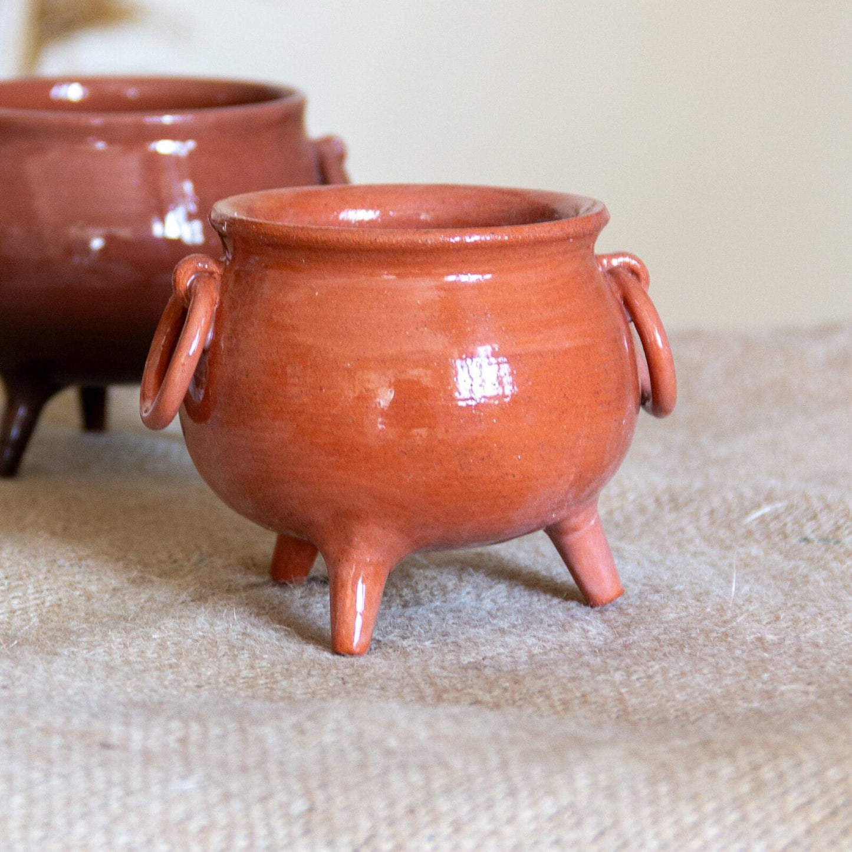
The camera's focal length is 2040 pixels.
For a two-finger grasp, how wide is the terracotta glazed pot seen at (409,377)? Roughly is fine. 12 centimetres
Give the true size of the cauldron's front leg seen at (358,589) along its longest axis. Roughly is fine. 3 centimetres
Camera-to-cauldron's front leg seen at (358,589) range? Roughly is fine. 46 centimetres
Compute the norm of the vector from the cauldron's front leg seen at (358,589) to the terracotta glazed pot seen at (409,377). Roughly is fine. 5 centimetres
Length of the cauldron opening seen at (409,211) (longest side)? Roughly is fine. 10 centimetres
